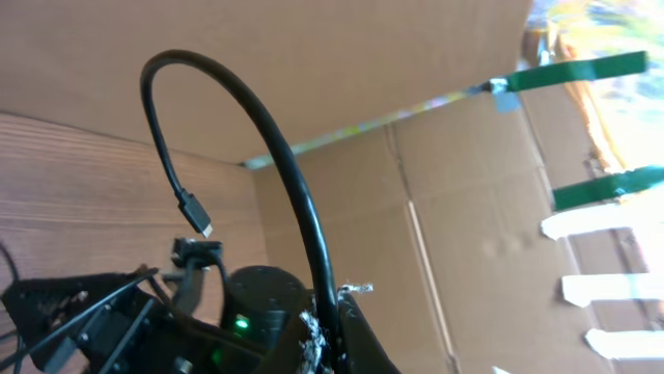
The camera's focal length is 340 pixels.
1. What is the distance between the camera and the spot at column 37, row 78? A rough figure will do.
Roughly 44 centimetres.
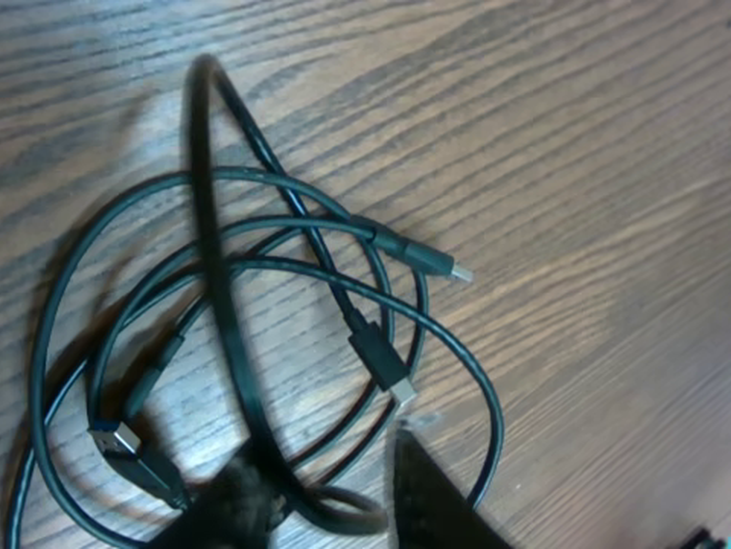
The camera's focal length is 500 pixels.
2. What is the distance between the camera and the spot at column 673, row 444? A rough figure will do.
Roughly 39 centimetres.
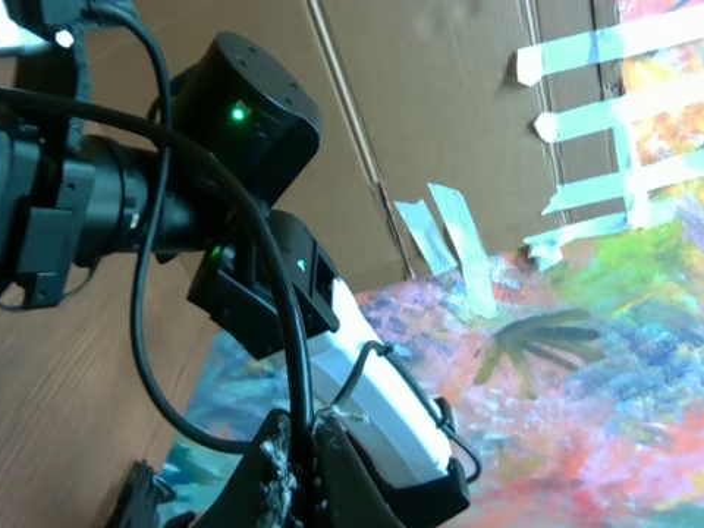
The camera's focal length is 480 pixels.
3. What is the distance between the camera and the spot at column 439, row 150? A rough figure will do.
Roughly 86 centimetres.
